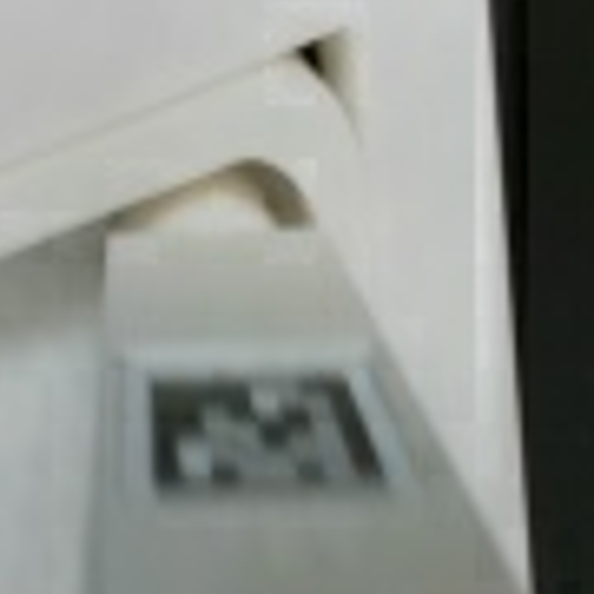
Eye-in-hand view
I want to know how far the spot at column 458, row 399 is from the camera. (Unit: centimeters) 16.5 cm.
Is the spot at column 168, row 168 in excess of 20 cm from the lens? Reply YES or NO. NO.
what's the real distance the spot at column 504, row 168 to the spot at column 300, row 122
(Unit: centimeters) 5.2 cm.
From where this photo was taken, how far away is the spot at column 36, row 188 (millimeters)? 148 mm.
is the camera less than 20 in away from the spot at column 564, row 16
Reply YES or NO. YES.
